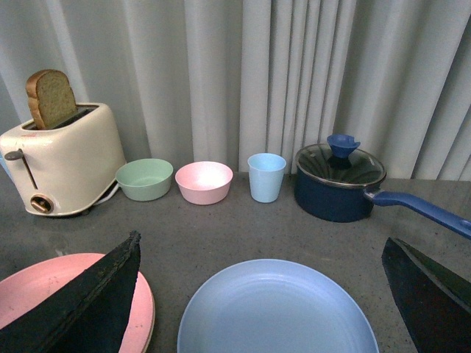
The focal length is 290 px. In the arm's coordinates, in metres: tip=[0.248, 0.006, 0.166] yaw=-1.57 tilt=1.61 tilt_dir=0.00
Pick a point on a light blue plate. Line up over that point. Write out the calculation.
Light blue plate: at (267, 305)
Spot straight below the gripper: below the image
Error right in the image: about 0.026 m
Error up in the image: about 0.184 m
Image right, in the arm's axes = (cos(yaw), sin(yaw)) = (cos(-1.57), sin(-1.57)) = (0.001, -1.000)
Image up, in the arm's axes = (-sin(yaw), cos(yaw)) = (1.000, 0.001)
Move = error right * image right + error up * image up = 0.026 * (0.001, -1.000) + 0.184 * (1.000, 0.001) = (0.184, -0.026) m
New position = tip + move = (0.248, 0.006) + (0.184, -0.026) = (0.432, -0.020) m
Distance to move = sqrt(0.184^2 + (-0.026)^2) = 0.186 m
Lined up before moving (within 0.02 m)? 0.186 >= 0.02, so no
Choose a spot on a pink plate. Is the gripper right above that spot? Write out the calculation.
Pink plate: at (32, 284)
Spot straight below the gripper: below the image
Error right in the image: about -0.288 m
Error up in the image: about 0.199 m
Image right, in the arm's axes = (cos(yaw), sin(yaw)) = (cos(-1.57), sin(-1.57)) = (0.001, -1.000)
Image up, in the arm's axes = (-sin(yaw), cos(yaw)) = (1.000, 0.001)
Move = error right * image right + error up * image up = -0.288 * (0.001, -1.000) + 0.199 * (1.000, 0.001) = (0.199, 0.288) m
New position = tip + move = (0.248, 0.006) + (0.199, 0.288) = (0.447, 0.294) m
Distance to move = sqrt(0.199^2 + 0.288^2) = 0.350 m
Lined up (within 0.02 m)? 0.350 >= 0.02, so no
